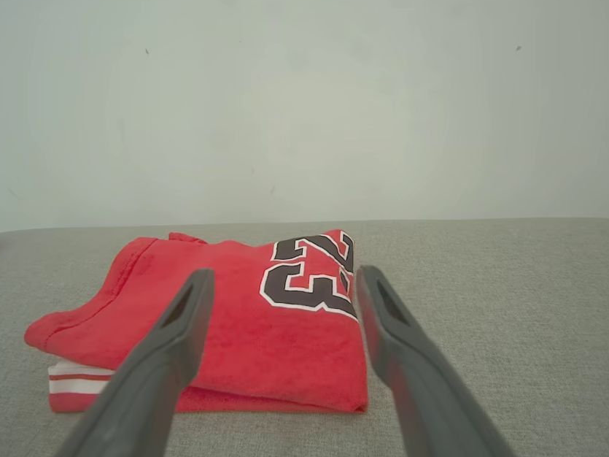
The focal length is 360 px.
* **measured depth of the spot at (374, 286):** 9.7 centimetres
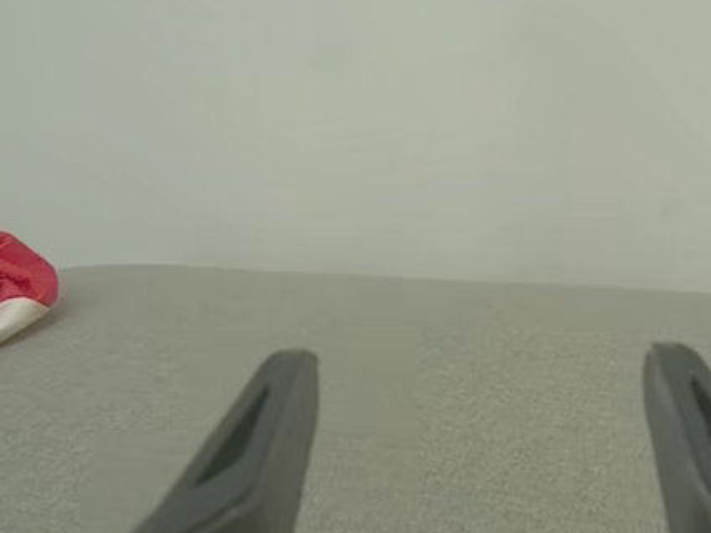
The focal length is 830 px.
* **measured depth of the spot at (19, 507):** 34.7 centimetres
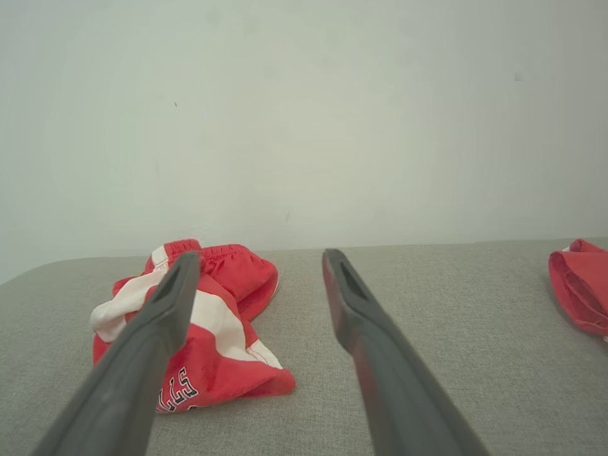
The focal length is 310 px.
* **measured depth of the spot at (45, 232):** 73.2 centimetres
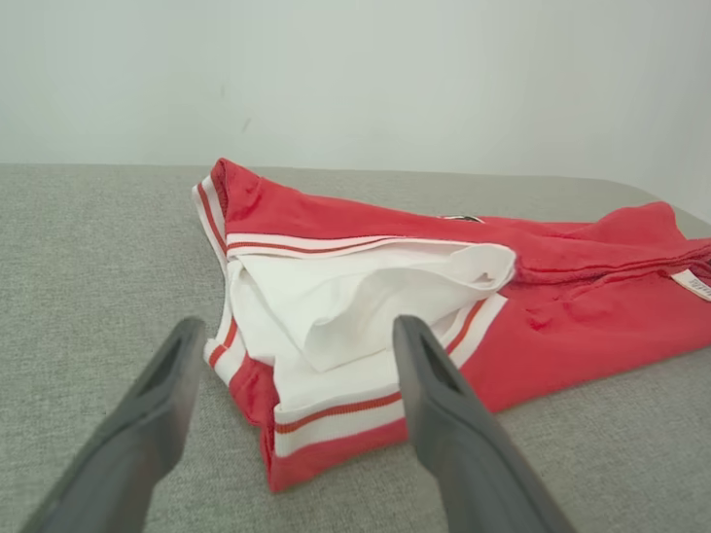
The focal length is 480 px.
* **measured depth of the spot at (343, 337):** 18.6 centimetres
